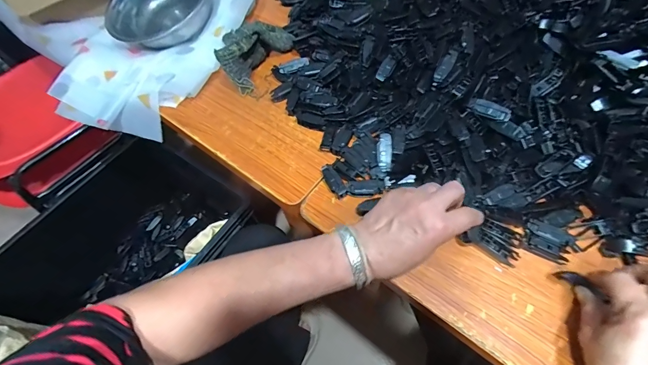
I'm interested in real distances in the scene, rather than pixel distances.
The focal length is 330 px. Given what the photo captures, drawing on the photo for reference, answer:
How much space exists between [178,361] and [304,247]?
14.7cm

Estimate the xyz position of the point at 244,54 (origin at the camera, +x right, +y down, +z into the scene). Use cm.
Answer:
(-12.2, -19.9, 51.2)

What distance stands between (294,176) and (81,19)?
0.572 meters

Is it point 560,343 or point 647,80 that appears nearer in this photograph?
point 560,343

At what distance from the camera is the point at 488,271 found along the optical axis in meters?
0.366

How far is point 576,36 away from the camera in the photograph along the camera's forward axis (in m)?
0.407

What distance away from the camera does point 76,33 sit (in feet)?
2.087

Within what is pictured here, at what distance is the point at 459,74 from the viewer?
1.376ft

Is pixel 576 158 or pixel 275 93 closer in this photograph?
pixel 576 158

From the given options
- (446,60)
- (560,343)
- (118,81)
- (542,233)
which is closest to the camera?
(560,343)

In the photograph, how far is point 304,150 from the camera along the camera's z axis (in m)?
0.469

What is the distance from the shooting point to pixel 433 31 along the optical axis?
0.453 m

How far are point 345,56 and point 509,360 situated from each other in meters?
0.434

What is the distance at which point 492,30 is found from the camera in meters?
0.447

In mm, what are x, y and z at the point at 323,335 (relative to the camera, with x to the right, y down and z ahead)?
(2, 392, 860)

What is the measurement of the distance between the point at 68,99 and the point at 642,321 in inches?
32.17

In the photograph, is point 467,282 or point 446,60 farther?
point 446,60

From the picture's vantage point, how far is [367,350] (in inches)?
33.06

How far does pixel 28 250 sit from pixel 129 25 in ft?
1.933

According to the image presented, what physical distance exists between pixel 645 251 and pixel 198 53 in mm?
687

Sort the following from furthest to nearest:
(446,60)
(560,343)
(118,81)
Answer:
(118,81)
(446,60)
(560,343)

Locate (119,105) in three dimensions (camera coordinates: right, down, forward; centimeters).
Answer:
(-32.2, -12.2, 53.3)

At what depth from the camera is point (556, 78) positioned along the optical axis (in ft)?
1.381
